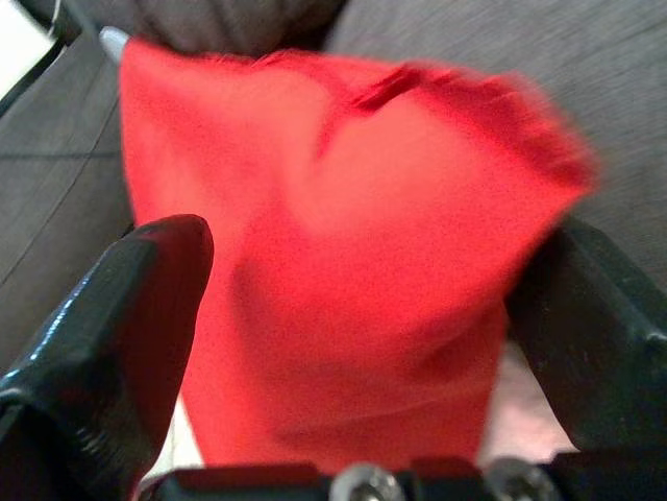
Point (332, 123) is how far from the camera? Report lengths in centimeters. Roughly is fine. 10 centimeters
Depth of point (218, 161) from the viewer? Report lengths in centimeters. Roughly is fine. 14 centimeters
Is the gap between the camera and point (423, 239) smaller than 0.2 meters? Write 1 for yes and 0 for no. 1
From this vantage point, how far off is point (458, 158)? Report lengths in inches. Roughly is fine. 3 inches
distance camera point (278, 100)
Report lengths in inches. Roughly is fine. 5 inches
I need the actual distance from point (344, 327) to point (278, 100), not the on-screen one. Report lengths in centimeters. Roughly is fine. 7 centimeters
